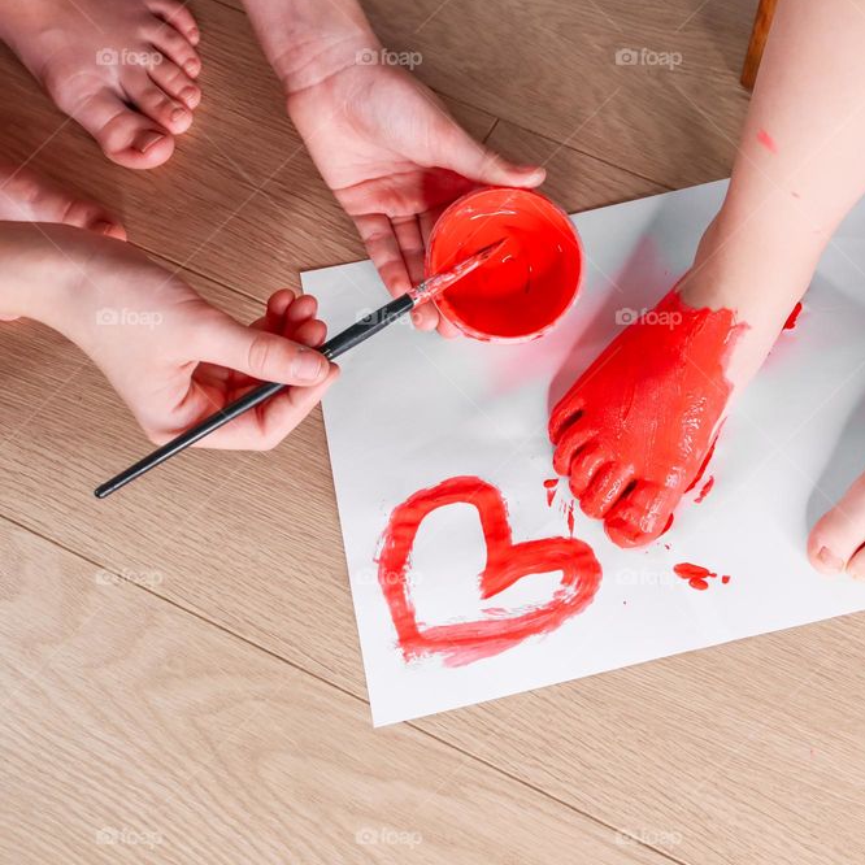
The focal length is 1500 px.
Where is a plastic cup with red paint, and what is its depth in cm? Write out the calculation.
Position in the image: (514, 266)
Edge pixels: (478, 190), (535, 337)
Apparent span = √((535 − 478)² + (337 − 190)²) = 158 px
Real span ≈ 6.5 cm
Distance = focal length × real span / apparent span = 1500 × 6.5 / 158 = 61.7 cm
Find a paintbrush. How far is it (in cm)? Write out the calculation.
Position in the image: (329, 352)
Edge pixels: (95, 492), (500, 243)
Apparent span = √((500 − 95)² + (492 − 243)²) = 475 px
Real span ≈ 18.5 cm
Distance = focal length × real span / apparent span = 1500 × 18.5 / 475 = 58.4 cm
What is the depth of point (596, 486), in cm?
62.4
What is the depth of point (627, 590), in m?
0.620
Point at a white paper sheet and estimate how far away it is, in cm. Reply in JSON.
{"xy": [755, 455], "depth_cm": 63.7}
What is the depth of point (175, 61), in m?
0.664
